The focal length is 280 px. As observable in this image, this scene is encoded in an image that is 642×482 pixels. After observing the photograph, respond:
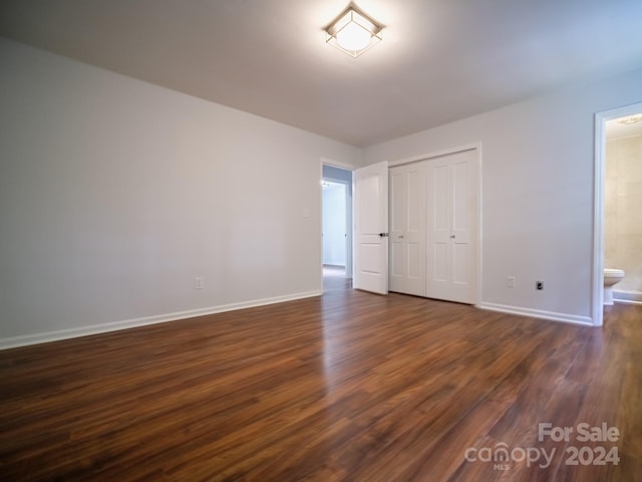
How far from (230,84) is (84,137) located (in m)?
1.44

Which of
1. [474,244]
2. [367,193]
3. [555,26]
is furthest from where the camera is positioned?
[367,193]

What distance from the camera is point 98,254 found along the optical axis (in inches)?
103

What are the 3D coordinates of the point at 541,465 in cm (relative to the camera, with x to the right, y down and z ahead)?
(85, 87, 107)

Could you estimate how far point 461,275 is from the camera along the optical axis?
380 centimetres

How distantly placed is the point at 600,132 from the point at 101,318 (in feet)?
17.0

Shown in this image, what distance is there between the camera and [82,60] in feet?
8.23

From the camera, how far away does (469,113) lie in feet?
11.7

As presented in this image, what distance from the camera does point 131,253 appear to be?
9.14 feet

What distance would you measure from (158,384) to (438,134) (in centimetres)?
426

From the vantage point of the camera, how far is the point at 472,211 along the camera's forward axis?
3674mm

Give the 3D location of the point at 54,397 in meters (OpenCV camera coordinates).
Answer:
(-1.48, 0.87, 1.55)

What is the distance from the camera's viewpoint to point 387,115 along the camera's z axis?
364cm

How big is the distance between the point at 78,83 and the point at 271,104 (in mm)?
1814

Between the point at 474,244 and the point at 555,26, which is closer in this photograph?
the point at 555,26

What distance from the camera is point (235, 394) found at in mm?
1572

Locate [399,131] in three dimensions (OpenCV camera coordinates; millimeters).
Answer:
(1189, -1658, 4195)

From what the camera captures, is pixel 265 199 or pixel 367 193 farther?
pixel 367 193

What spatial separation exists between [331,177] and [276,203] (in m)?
2.51

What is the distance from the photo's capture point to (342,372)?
1.82 m

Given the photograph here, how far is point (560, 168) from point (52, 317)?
5.14 meters

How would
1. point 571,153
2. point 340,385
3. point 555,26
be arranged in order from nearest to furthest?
point 340,385
point 555,26
point 571,153

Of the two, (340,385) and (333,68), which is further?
(333,68)
